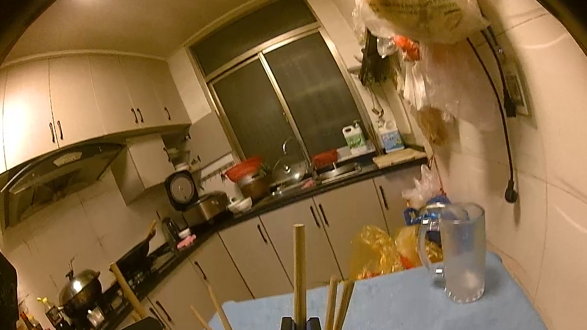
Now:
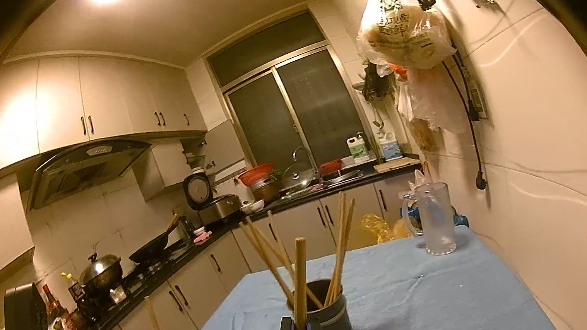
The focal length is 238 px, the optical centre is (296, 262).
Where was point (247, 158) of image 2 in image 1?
[235, 151]
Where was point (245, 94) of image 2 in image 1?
[231, 83]
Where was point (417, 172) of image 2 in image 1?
[423, 168]
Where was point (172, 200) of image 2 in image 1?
[155, 201]
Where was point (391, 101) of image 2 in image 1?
[392, 87]
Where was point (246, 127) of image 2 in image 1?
[233, 118]
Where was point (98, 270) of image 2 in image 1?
[76, 288]
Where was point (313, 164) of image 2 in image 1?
[305, 156]
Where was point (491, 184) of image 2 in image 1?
[523, 197]
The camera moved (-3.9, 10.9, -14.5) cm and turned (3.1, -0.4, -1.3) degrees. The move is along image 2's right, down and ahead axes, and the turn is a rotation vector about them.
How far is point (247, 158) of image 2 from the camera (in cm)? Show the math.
In image 1: (235, 151)
Lens distortion: too large to triangulate
Depth by eye ≈ 201.7 cm
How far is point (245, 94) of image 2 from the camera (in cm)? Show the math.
In image 1: (231, 83)
Lens distortion: too large to triangulate
Depth by eye ≈ 179.4 cm
